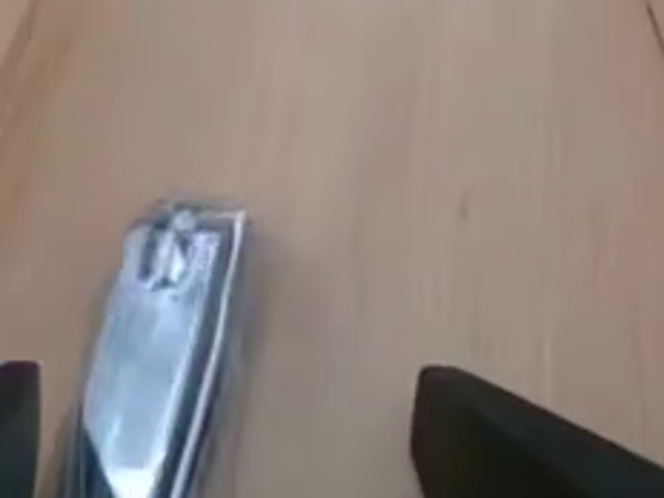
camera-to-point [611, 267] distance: 12.8 cm
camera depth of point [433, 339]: 12.2 cm
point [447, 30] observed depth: 15.5 cm
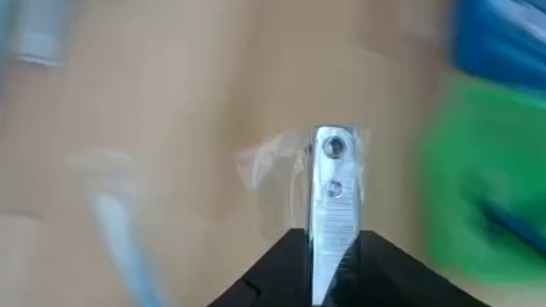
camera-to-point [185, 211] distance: 22.0 cm
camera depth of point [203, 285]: 21.0 cm
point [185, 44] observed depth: 25.2 cm
